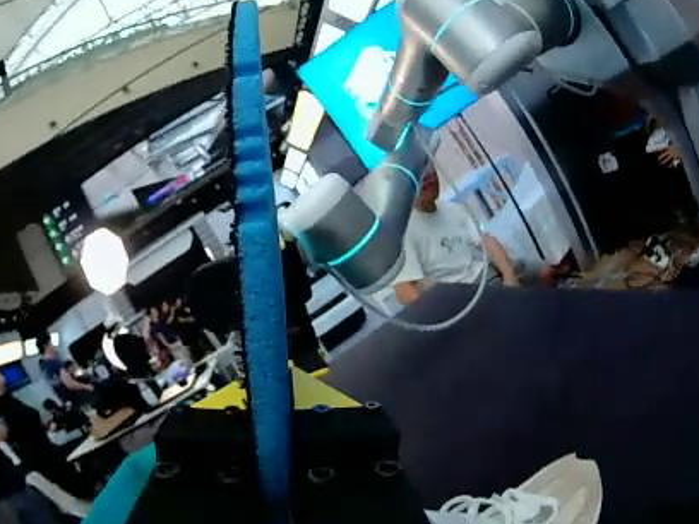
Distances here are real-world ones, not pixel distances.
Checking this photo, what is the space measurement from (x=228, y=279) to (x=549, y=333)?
19.66 inches

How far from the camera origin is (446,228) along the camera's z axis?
1560 mm

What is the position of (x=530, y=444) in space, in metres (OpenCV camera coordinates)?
(0.223, 0.216, 0.353)

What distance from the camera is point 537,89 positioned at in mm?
1555

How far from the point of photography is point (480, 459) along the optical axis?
384 millimetres

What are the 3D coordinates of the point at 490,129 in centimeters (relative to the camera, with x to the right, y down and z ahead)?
(106.4, -92.4, 238.0)

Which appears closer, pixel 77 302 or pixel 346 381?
pixel 346 381

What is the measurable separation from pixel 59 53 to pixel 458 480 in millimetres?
5862

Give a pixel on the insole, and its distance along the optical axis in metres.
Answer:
[257,257], 0.065 metres

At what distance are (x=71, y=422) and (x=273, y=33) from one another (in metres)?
6.30

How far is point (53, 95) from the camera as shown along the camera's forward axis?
357.6 cm

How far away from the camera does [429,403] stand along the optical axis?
57.3cm

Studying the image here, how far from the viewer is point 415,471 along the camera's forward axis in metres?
0.43

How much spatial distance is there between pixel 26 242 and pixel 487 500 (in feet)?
24.43

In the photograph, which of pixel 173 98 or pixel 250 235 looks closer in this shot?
pixel 250 235

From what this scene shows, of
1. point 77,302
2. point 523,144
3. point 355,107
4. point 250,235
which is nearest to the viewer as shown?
point 250,235

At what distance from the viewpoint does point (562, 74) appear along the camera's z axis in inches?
21.14

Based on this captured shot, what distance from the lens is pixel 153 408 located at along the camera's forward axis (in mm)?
1832
